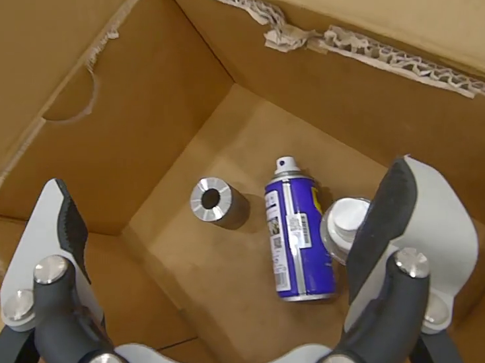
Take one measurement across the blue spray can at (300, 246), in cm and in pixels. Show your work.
Real size ≈ 10.9 cm
Opposite edges: (289, 156), (307, 301)
Apparent size = sqrt((307 - 289)^2 + (301 - 156)^2) = 146 px
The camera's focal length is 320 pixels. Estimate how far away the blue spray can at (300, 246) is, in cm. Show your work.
Distance = focal length * real size / apparent size = 320 * 10.9 / 146 = 23.9 cm
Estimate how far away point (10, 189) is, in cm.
24.0
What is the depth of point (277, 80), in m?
0.271
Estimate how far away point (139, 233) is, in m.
0.343
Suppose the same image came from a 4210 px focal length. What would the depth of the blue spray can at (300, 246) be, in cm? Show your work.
Distance = focal length * real size / apparent size = 4210 * 10.9 / 146 = 314.3 cm
